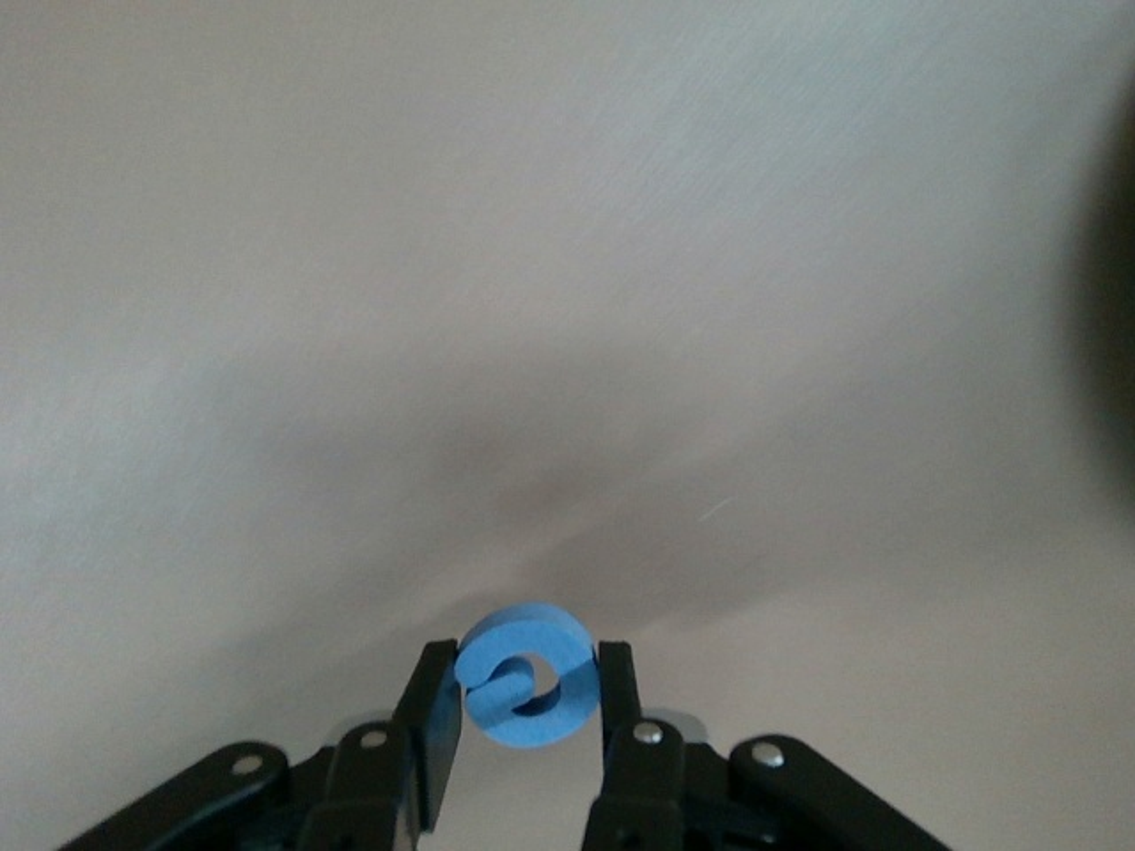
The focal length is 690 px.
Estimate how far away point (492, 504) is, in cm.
18.2
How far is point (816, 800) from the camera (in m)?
0.097
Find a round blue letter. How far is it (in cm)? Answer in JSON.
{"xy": [515, 635], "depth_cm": 14.9}
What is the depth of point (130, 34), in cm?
15.8
